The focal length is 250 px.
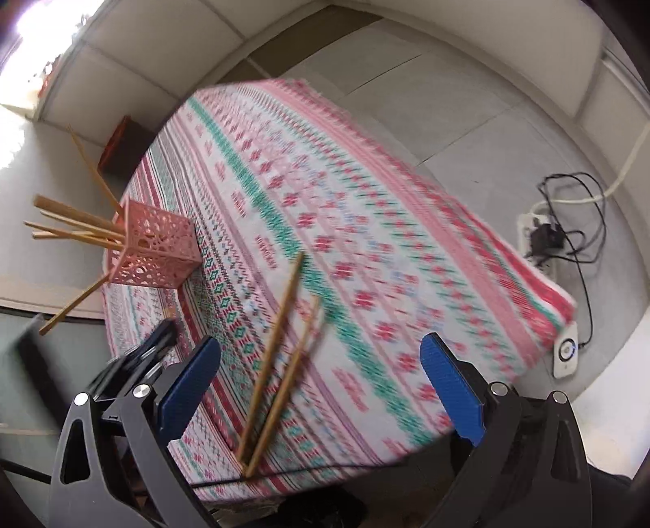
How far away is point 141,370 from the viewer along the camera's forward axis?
0.480ft

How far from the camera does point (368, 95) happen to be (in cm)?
51.6

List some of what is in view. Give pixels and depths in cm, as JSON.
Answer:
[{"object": "power strip", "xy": [525, 232], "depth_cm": 31.6}, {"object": "holder", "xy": [157, 252], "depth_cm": 21.5}]

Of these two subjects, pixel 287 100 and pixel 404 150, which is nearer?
pixel 287 100

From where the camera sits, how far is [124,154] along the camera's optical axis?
0.676 metres

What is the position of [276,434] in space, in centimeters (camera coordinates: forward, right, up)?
(19.8, -4.3, -15.9)

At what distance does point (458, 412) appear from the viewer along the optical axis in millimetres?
68

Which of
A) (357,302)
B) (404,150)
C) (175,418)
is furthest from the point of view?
(404,150)

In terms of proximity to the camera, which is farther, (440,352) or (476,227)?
(476,227)

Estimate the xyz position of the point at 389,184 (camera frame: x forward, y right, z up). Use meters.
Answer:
(0.188, 0.055, 0.067)

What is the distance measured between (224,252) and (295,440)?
20.5 cm

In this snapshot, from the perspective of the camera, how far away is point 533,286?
141 millimetres

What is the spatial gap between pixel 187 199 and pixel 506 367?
40.5 cm

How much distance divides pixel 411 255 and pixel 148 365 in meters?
0.222

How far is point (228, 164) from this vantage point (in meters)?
0.280

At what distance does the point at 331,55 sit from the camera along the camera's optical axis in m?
0.598

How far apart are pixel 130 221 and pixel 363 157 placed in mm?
235

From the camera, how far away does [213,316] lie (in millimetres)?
251
